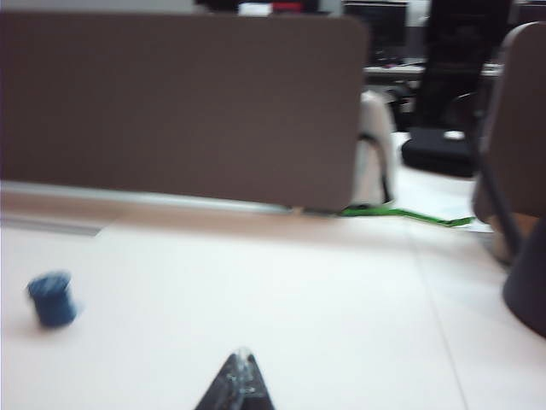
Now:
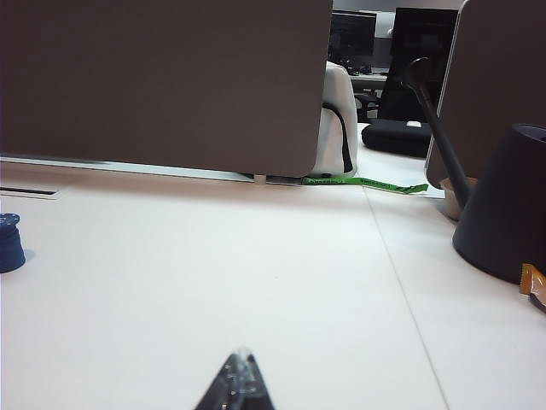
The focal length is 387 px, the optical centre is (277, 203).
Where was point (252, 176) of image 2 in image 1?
[287, 208]
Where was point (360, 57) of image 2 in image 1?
[391, 48]
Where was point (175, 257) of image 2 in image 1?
[217, 314]
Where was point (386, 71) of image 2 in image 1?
[419, 61]
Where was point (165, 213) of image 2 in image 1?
[205, 257]
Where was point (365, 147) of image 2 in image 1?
[404, 164]
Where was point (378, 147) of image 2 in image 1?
[417, 163]
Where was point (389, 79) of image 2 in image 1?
[424, 73]
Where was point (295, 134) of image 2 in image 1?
[333, 169]
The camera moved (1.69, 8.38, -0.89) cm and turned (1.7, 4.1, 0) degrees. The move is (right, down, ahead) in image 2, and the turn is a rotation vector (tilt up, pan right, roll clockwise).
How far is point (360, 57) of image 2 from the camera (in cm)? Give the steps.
In image 1: (391, 48)
Lens distortion: small
With the camera's turn undone = (391, 48) rotated by (-1.7, -4.1, 0) degrees = (360, 64)
Shift in y = 64 - 57 = 7 px, too small to triangulate
Depth by eye ≈ 437.0 cm
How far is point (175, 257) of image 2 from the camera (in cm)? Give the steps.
In image 1: (217, 314)
Lens distortion: small
With the camera's turn undone = (217, 314) rotated by (-1.7, -4.1, 0) degrees = (188, 328)
Shift in y = 328 - 257 = 71 px
Pixels from centre = 328 - 203 = 125 px
Depth = (focal length * move down - pixels from centre * move ahead) / shift = (387 * 8.38 - 125 * (-0.89)) / 71 = (3243.06 - (-111.25)) / 71 = 3354.31 / 71 = 47.2 cm
